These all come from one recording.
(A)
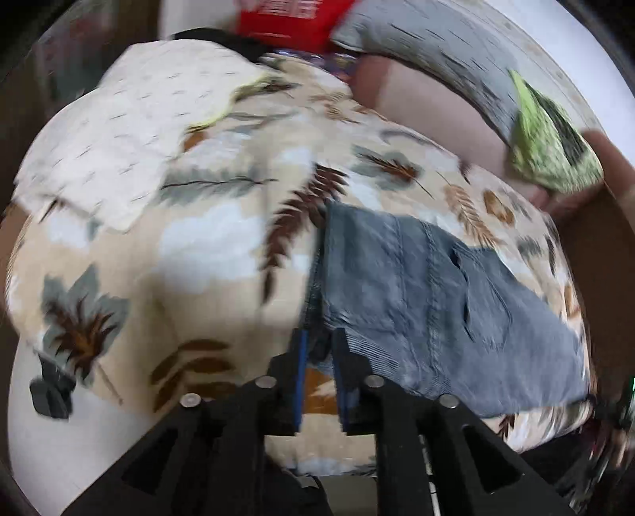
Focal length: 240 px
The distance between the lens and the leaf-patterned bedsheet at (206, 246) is 0.196 m.
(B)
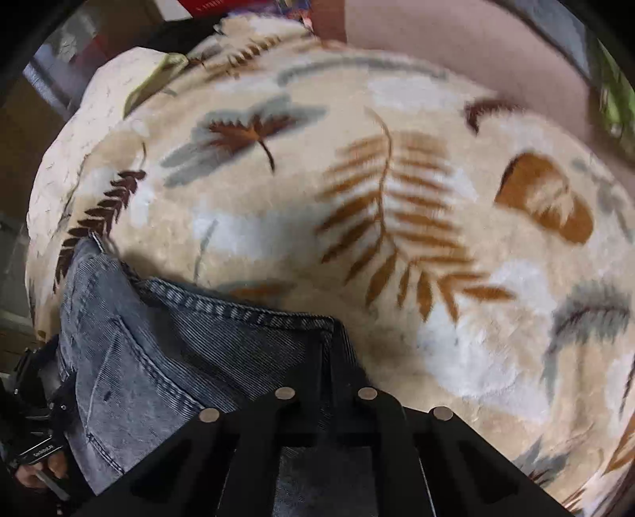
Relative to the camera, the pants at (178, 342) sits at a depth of 0.116 m.
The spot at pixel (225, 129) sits 0.207 m from the camera.
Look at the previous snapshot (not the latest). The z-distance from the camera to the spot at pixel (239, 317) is 0.174 m.
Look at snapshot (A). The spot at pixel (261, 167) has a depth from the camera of 0.244 m.
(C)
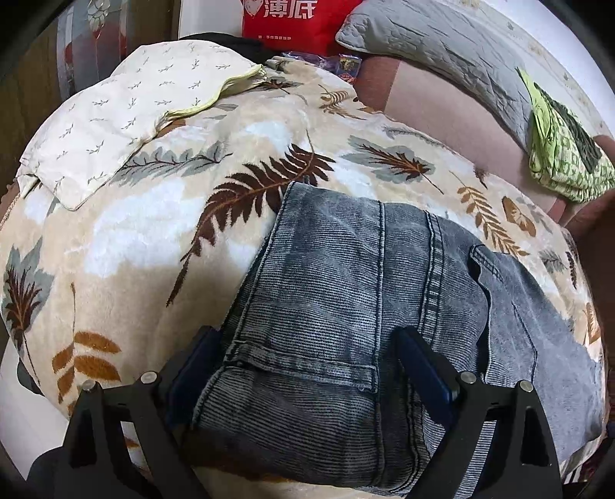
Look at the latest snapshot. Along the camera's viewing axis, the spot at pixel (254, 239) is 0.151 m out.
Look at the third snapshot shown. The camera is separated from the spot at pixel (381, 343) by 0.104 m.
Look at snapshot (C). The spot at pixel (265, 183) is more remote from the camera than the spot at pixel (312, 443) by 0.102 m.
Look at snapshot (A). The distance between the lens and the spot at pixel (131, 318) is 0.150 m.
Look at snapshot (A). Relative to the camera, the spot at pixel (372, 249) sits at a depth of 0.212 m.
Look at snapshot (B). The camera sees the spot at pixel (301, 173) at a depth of 0.178 m.
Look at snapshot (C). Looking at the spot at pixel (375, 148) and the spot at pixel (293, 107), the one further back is the spot at pixel (375, 148).
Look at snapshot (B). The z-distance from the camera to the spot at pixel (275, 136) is 0.194 m.
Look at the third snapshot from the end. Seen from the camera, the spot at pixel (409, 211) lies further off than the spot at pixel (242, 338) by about 0.139 m.
